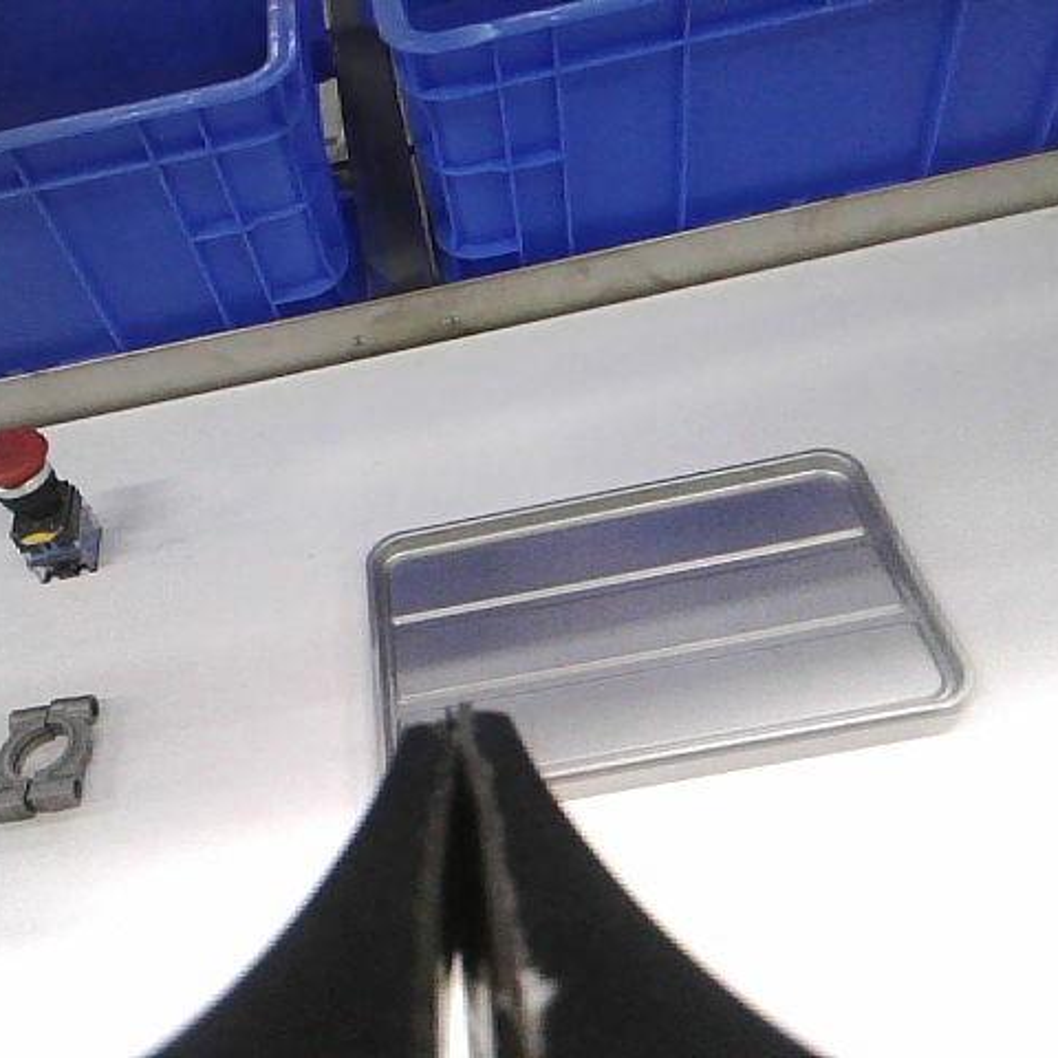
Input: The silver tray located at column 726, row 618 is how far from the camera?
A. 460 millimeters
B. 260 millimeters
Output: A. 460 millimeters
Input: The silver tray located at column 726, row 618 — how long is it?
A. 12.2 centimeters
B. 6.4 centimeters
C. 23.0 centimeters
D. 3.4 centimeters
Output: C. 23.0 centimeters
